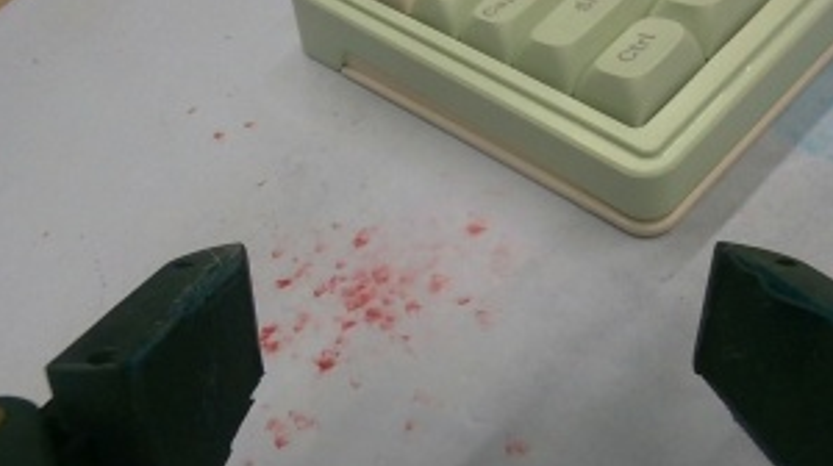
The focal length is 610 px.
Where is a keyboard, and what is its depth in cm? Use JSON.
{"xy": [612, 87], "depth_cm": 12.5}
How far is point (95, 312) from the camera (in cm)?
18.4
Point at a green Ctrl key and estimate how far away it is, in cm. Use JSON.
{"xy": [653, 59], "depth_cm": 12.3}
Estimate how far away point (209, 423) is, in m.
0.086
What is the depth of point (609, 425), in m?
0.120
